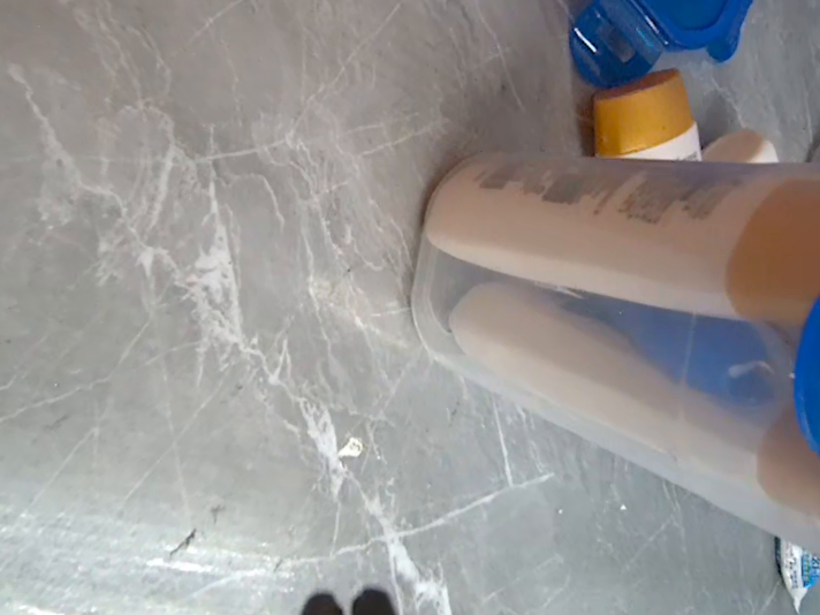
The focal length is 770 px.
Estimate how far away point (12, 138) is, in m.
0.18
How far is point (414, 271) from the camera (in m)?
0.24
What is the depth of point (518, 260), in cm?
20.6
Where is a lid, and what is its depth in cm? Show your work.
Pixel: (642, 113)
Edges: (593, 131), (687, 98)
Apparent span = sqrt((687 - 593)**2 + (131 - 98)**2) = 100 px
Actual span ~ 3.5 cm
Distance = focal length * actual span / apparent span = 770 * 3.5 / 100 = 26.9 cm
